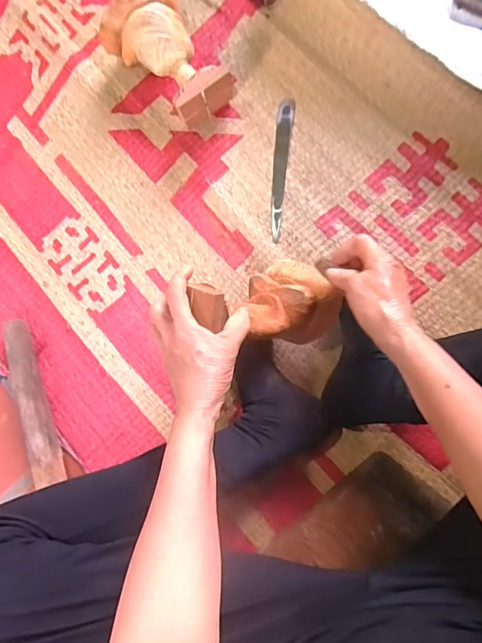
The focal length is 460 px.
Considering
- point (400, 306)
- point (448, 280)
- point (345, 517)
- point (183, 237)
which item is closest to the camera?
point (400, 306)

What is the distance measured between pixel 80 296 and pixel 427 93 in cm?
53.8

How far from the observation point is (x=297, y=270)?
0.570m

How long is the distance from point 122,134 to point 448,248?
476mm

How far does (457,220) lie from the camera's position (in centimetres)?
58.0

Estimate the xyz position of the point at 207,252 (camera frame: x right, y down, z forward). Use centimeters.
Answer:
(-4.6, -9.6, 64.6)

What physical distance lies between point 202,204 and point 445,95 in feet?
1.118

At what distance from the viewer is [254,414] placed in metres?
0.550

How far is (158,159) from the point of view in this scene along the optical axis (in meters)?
0.659

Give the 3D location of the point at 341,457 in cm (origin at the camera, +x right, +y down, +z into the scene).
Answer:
(13.1, 17.8, 59.9)

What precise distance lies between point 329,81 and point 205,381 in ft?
1.432

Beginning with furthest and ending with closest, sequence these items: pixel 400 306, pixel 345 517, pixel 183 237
pixel 183 237 → pixel 345 517 → pixel 400 306

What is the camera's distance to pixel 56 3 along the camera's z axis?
2.252ft

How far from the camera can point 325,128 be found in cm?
61.8

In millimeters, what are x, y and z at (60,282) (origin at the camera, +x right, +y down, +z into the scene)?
(-259, -56, 669)

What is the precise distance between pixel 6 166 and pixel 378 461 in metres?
0.662

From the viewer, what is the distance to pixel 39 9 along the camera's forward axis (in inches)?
27.09

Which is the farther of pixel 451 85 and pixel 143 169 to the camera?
pixel 143 169

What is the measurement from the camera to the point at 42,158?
68.8cm

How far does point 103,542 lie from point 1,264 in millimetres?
444

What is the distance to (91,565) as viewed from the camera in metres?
0.425

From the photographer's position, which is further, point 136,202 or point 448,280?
point 136,202

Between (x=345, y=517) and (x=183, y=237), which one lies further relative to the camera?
(x=183, y=237)
